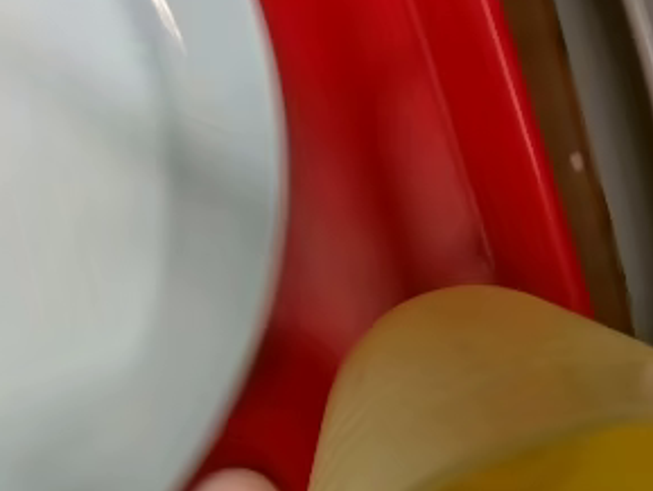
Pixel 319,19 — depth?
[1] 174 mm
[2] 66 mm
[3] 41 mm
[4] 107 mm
[1] 174 mm
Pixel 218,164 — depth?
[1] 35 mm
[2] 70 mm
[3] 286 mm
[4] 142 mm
[4] 142 mm
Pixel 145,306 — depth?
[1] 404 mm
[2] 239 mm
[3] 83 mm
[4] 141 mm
[4] 141 mm
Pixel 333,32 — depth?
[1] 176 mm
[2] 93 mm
[1] 176 mm
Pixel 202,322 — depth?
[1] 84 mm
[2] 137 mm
[2] 137 mm
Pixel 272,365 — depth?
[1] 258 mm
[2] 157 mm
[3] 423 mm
[2] 157 mm
